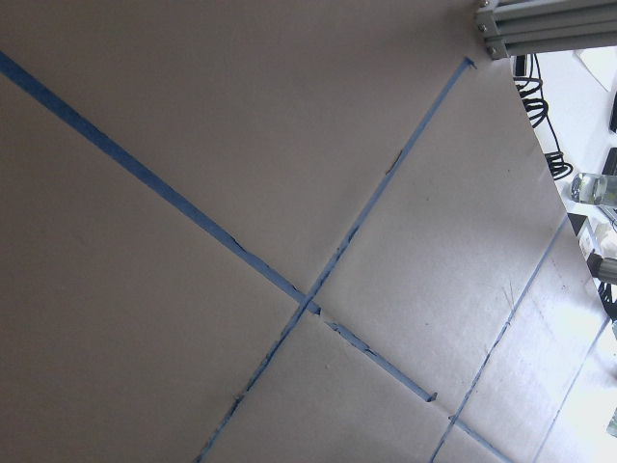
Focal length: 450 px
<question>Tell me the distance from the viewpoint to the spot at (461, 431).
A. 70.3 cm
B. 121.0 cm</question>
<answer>A</answer>
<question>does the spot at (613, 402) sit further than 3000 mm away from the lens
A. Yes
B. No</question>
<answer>B</answer>
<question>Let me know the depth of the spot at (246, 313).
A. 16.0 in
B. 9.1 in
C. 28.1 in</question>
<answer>A</answer>
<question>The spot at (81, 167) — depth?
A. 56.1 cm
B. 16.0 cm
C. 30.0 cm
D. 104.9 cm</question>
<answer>C</answer>
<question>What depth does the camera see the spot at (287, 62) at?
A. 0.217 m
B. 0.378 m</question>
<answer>B</answer>
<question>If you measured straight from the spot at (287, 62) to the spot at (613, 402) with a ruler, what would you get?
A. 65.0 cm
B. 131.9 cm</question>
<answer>B</answer>
